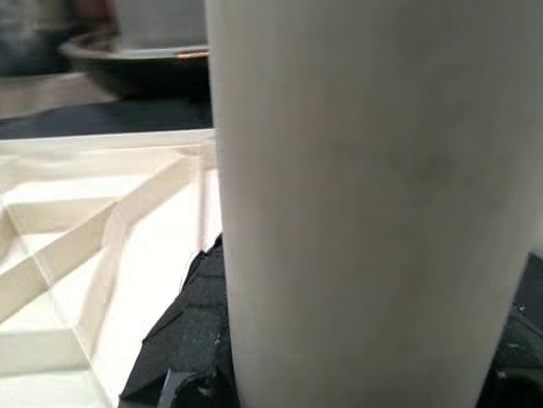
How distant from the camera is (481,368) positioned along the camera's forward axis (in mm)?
58

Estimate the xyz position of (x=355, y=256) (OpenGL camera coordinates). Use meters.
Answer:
(0.010, -0.007, -0.053)

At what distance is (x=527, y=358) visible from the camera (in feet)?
0.205

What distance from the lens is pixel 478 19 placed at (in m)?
0.043

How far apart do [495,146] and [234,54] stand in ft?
0.105

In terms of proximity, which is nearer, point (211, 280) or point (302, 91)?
point (302, 91)

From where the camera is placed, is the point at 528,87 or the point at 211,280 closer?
the point at 528,87

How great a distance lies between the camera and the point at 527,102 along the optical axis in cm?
4.7

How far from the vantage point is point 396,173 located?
4.9cm

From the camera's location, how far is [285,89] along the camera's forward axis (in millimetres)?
49

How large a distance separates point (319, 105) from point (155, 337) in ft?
0.138

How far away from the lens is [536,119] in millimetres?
47

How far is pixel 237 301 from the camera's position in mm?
58

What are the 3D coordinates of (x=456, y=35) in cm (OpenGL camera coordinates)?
(1.9, 1.8, -4.4)

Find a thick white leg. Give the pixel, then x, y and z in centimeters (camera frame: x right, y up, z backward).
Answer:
(387, 180), at (1.3, 0.3, -4.9)
